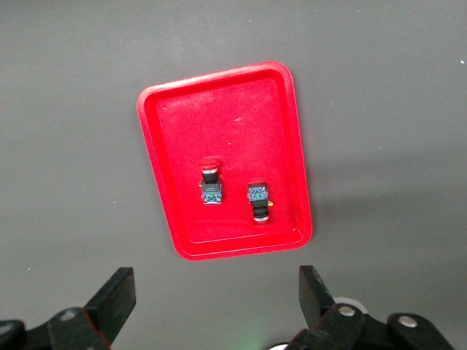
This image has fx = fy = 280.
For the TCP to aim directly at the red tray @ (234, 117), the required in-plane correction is 0.8 cm to the right and 13.9 cm up.
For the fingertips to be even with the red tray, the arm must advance 34.3 cm.
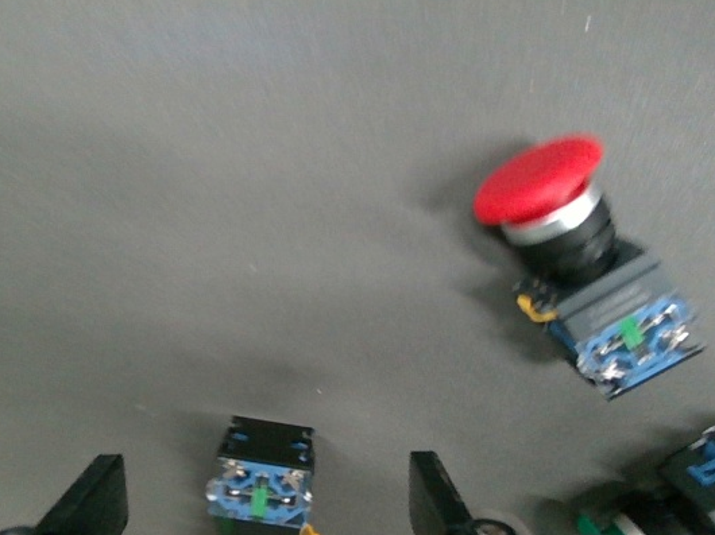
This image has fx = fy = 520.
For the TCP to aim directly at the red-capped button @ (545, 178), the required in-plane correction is 7.7 cm to the right and 9.5 cm up.
